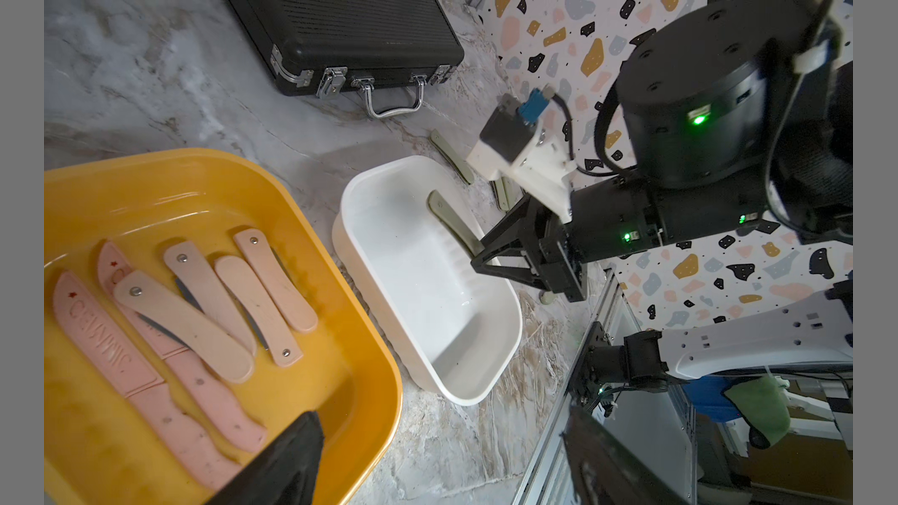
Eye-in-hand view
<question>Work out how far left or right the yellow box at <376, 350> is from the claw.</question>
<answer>Best guess: 2.2 in to the left.</answer>
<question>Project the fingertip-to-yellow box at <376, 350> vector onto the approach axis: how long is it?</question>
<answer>That'd be 4.7 in.</answer>
